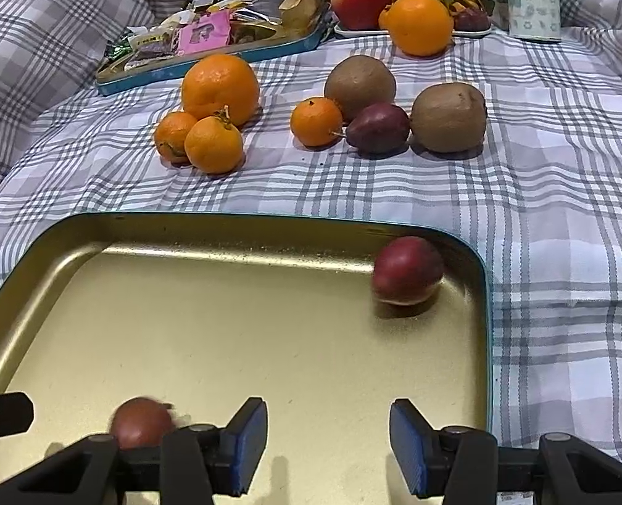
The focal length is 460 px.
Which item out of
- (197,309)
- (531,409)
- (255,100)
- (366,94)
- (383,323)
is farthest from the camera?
(255,100)

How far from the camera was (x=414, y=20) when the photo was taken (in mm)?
414

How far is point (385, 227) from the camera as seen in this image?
262mm

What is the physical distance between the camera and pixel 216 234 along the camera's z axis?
301 mm

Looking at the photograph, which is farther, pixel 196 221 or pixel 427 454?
pixel 196 221

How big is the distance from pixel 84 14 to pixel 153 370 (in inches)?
22.71

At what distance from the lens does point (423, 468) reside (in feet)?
0.293

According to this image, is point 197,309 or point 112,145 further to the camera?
point 112,145

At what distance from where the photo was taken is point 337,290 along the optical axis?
0.272 m

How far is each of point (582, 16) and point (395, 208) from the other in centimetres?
41.0

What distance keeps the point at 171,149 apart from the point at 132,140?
10.1cm

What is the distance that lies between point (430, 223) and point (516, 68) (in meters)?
0.255

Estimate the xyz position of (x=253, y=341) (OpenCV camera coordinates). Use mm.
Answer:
(-33, 50, 254)

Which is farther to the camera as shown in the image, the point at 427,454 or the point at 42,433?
the point at 42,433

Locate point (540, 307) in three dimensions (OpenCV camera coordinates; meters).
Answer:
(0.128, 0.029, 0.234)

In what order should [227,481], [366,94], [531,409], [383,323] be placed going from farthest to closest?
[366,94] > [383,323] > [531,409] > [227,481]

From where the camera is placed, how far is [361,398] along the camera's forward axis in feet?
0.727

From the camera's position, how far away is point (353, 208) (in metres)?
0.285

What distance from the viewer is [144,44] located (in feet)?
1.660

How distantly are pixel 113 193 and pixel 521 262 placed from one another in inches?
12.33

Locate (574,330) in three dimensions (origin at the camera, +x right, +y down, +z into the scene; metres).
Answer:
(0.149, 0.042, 0.227)

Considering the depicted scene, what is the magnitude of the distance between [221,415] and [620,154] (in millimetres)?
327

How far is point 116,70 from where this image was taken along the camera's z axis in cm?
53.6
